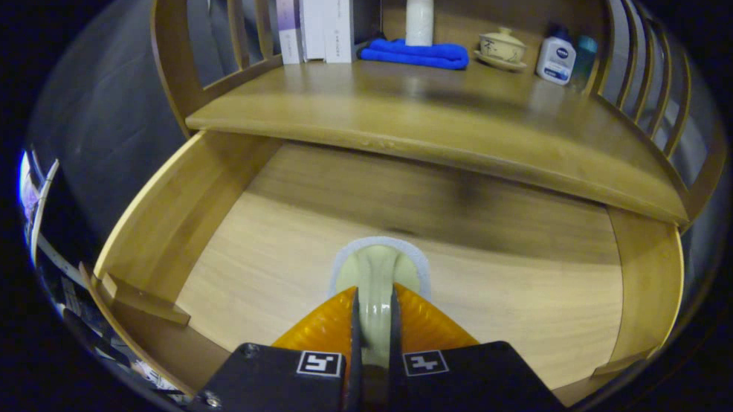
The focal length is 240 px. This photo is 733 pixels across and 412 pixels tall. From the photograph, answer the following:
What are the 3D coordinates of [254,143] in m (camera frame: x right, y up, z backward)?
(-0.145, 0.090, -0.274)

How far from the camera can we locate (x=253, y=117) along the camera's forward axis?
0.498 feet

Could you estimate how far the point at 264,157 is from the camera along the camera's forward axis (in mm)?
309

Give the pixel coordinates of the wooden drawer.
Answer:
(171, 219)

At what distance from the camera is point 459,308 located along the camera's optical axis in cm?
18.6

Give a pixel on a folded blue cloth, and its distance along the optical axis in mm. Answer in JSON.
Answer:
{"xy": [416, 53], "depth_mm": 236}

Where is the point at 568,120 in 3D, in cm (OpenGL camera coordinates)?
(19.1, 9.0, -15.0)

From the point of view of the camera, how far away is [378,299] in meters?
0.129

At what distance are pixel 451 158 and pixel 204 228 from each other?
0.269m

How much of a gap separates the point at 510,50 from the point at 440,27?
0.142 m

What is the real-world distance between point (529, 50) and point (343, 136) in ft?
1.371

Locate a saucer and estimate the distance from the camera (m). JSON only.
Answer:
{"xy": [502, 66], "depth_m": 0.251}

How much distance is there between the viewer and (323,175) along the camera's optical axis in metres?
0.304

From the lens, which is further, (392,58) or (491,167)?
(392,58)

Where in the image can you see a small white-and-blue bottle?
[556, 57]

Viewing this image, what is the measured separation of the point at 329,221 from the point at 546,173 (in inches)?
8.28

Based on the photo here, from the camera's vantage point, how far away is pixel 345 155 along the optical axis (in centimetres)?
32.8

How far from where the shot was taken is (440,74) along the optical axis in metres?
0.215

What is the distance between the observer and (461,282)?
20.1cm

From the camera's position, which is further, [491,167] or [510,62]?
[510,62]

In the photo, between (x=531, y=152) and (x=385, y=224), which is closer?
(x=531, y=152)

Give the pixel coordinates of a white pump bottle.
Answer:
(420, 12)
